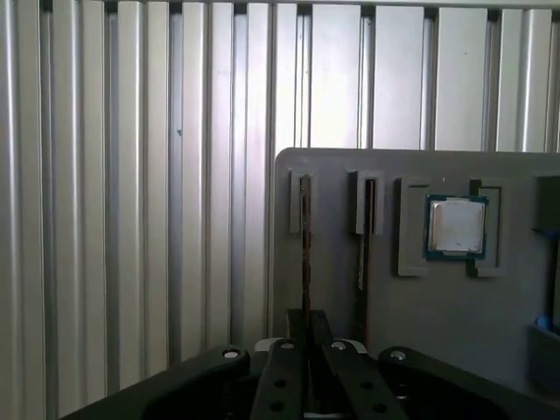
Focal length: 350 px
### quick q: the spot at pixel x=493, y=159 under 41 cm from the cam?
yep

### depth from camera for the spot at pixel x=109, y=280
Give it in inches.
approx. 8.6 in

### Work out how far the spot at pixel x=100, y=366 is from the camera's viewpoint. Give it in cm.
approx. 22.0 cm

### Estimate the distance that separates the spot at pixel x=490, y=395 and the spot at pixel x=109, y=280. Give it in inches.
approx. 8.2 in

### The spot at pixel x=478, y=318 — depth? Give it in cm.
approx. 21.2 cm

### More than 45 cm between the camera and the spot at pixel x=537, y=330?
nope

